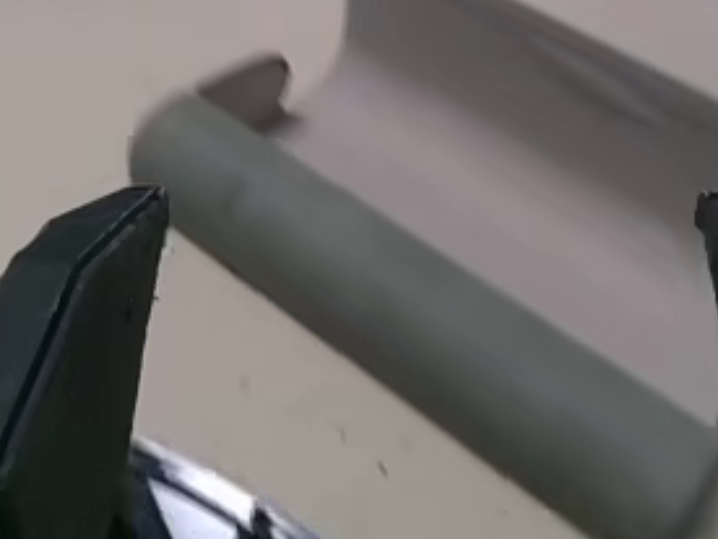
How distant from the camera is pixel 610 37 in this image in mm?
353

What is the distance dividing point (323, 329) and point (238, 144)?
50mm

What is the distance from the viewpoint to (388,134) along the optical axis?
0.297 m

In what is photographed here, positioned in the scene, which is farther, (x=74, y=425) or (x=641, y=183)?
(x=641, y=183)

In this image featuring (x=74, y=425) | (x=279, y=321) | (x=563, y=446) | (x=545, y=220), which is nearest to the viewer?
(x=74, y=425)

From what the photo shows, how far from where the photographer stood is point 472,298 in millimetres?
219

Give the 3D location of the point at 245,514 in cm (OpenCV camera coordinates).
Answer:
(-2.1, 4.5, 19.9)

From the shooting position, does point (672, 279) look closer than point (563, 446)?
No

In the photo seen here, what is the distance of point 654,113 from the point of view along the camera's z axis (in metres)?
0.252

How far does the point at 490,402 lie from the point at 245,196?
73mm

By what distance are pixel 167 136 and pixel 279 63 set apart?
0.150ft

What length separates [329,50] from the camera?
1.070 ft

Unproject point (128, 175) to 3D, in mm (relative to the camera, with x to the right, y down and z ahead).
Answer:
(-59, -24, 260)

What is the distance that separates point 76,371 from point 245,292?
0.155 meters

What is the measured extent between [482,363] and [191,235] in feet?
0.273

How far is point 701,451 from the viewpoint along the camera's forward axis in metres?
0.198

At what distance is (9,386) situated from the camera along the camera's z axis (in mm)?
84

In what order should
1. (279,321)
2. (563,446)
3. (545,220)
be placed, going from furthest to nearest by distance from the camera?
(545,220) > (279,321) > (563,446)

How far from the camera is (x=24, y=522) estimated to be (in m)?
0.081

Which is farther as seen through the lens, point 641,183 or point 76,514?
point 641,183

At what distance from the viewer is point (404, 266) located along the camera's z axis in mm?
223

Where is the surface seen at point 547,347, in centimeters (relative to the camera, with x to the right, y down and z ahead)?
(3.8, 1.5, 21.2)

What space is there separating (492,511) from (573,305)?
64 mm
